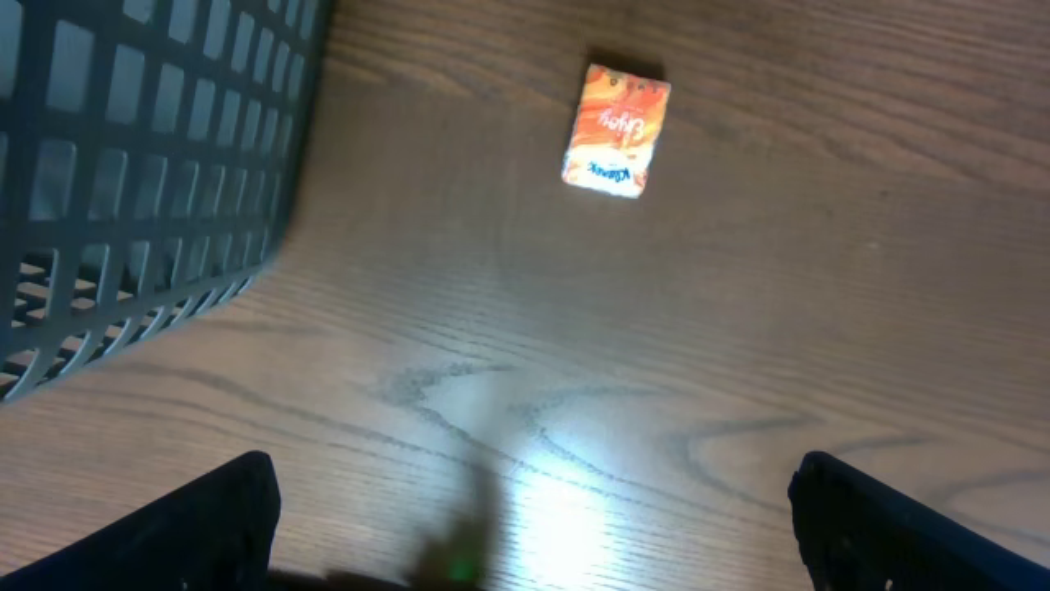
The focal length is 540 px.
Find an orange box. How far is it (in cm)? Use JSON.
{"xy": [619, 127], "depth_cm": 33.5}
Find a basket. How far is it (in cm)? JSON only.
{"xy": [133, 164], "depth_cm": 19.7}
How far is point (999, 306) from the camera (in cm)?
36.9
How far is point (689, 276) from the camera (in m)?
0.377
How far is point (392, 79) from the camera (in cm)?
36.9
